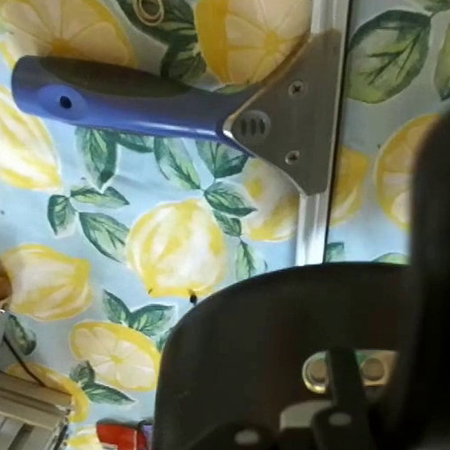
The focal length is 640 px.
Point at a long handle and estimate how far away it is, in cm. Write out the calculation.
Position in the image: (76, 91)
Opposite edges: (11, 83), (231, 113)
Span in pixels = sqrt((231 - 11)^2 + (113 - 83)^2) = 222 px
Actual span ≈ 11.4 cm
Distance = focal length * actual span / span in pixels = 640 * 11.4 / 222 = 32.9 cm
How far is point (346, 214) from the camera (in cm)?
38.5
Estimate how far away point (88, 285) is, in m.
0.459
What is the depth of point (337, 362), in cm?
15.9
